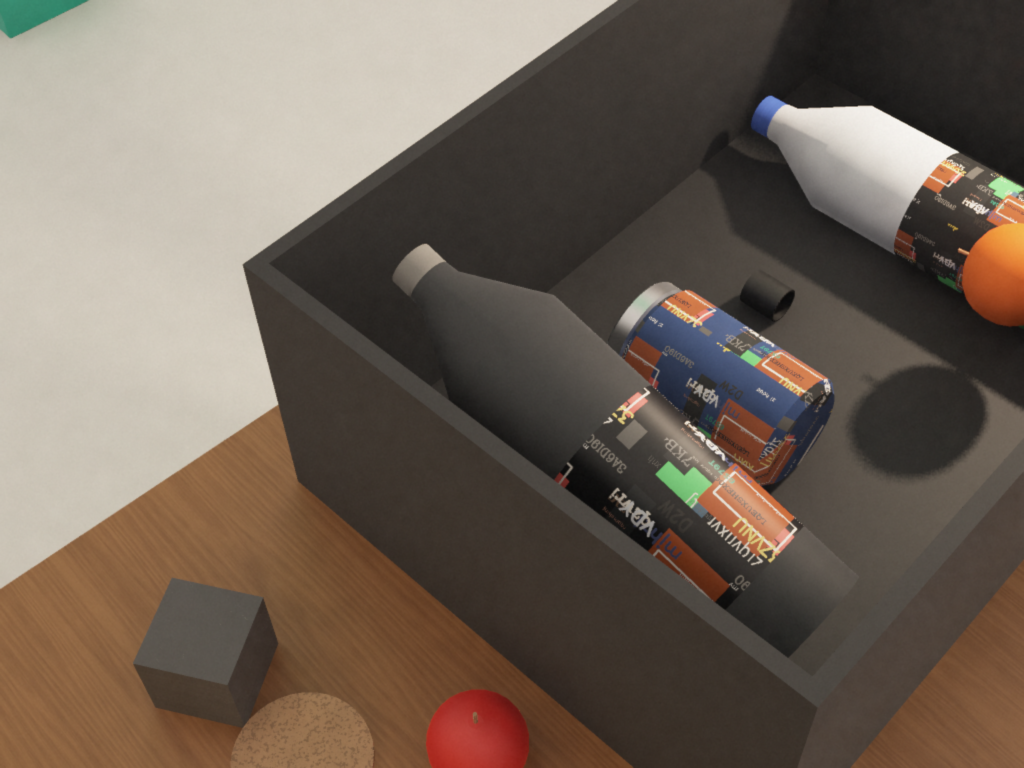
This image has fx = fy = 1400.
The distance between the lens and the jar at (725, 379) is 912mm.
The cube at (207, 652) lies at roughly 824mm from the camera.
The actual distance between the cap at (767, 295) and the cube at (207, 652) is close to 477mm.
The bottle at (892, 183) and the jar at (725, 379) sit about 231mm from each other.
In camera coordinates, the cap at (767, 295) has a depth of 1029mm.
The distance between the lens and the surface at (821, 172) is 1057mm.
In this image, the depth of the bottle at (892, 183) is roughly 1026mm.
